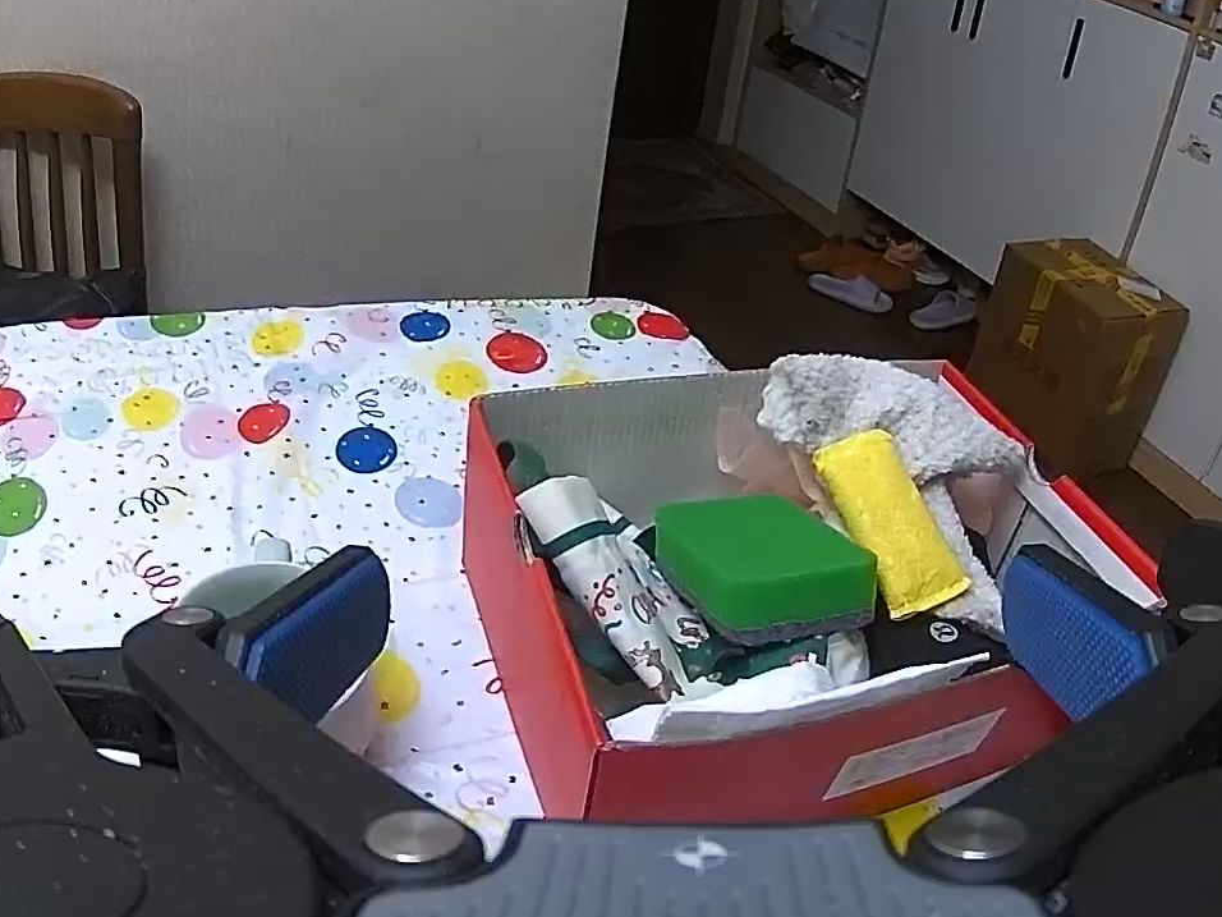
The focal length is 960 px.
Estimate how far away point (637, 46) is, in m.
3.210
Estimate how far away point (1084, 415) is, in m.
1.870
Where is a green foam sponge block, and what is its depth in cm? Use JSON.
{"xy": [767, 572], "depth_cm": 39.0}
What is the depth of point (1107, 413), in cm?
189.7
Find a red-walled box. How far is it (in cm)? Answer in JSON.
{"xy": [639, 440], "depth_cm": 49.9}
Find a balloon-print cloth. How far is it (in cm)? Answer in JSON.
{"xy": [56, 475], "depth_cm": 47.9}
